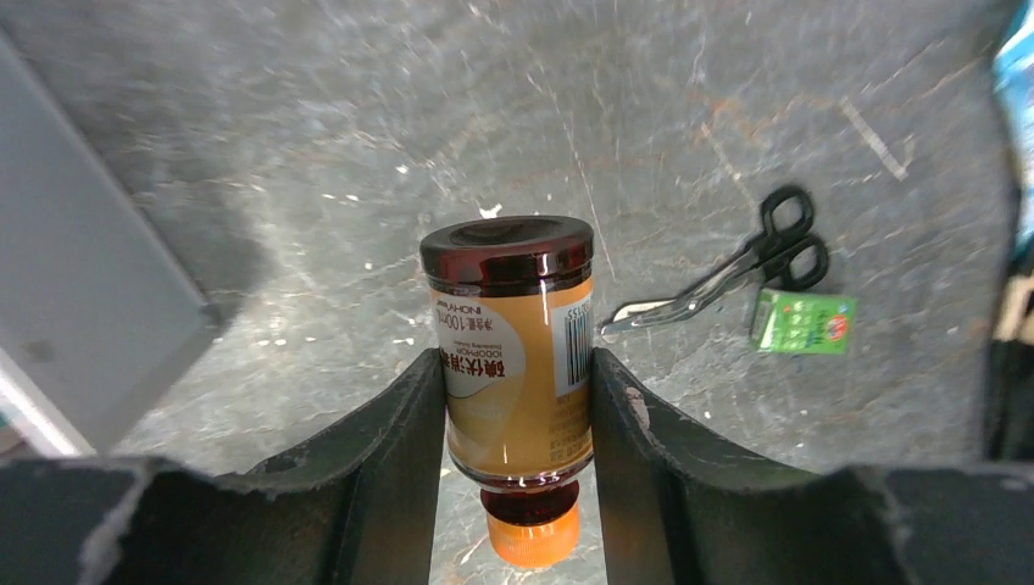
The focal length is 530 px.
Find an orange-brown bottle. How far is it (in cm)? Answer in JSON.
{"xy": [507, 265], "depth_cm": 12.2}
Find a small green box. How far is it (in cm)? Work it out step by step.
Position in the image: (802, 322)
Endpoints: (799, 352), (805, 294)
Apparent span = sqrt((805 - 799)**2 + (352 - 294)**2) = 58 px
Actual span ~ 3.4 cm
Depth = focal length * actual span / apparent span = 530 * 3.4 / 58 = 31.1 cm
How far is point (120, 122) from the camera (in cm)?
21.4
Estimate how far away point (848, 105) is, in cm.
29.5
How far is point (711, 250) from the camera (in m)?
0.296
